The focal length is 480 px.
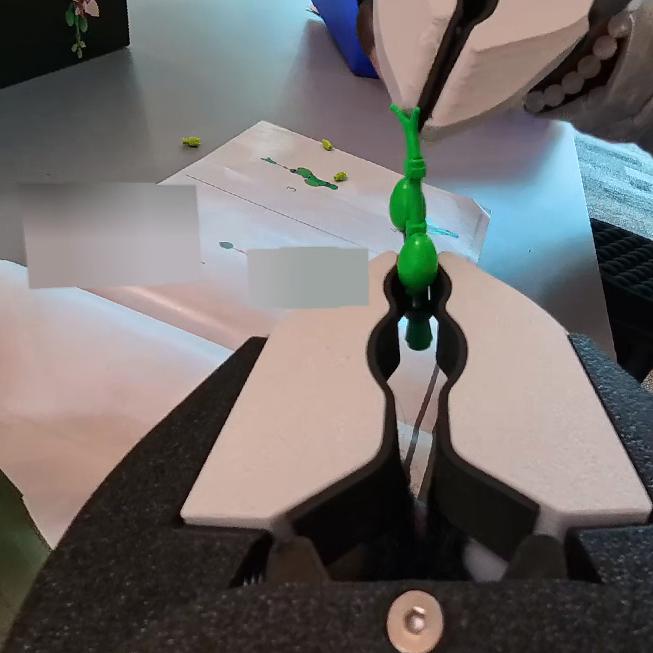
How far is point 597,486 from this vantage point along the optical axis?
62 mm

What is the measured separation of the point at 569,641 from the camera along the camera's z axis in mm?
47

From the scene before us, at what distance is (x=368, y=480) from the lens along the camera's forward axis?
71 millimetres

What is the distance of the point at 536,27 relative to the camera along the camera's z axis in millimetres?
103

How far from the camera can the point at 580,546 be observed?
57mm

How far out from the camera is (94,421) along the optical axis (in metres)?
0.175

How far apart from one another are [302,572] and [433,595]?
0.016 m

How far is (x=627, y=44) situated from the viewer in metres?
0.219

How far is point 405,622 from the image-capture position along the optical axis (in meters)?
0.053

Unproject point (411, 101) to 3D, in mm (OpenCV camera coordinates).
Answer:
(20, -51, 103)

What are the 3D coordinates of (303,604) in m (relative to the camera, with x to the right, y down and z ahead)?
(-0.001, 0.029, 0.055)

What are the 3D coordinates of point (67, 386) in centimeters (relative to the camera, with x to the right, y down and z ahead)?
(-8.1, 1.8, 18.0)

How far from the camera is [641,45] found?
220mm
